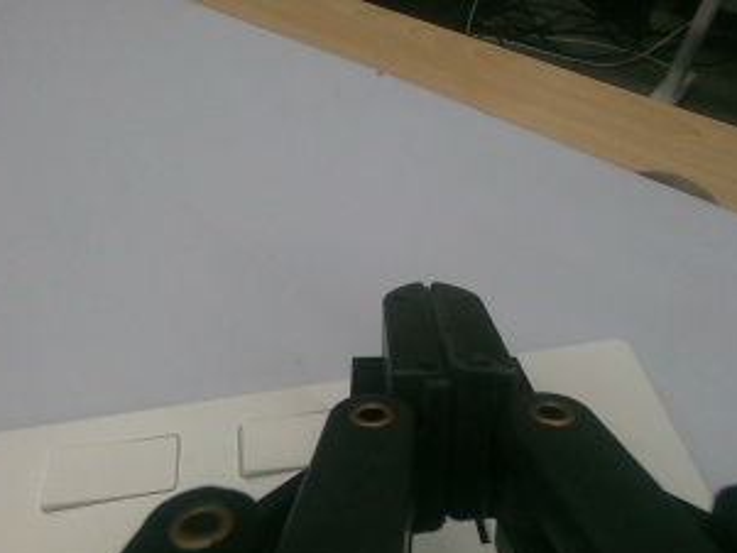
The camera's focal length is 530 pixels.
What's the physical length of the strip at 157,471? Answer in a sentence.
The overall length of the strip at 157,471 works out to 0.031 meters.
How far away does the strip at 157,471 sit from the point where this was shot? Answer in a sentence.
Along the camera's viewing axis, the strip at 157,471 is 0.127 meters out.
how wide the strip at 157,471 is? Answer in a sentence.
A grasp on the strip at 157,471 requires a jaw opening of about 0.014 meters.
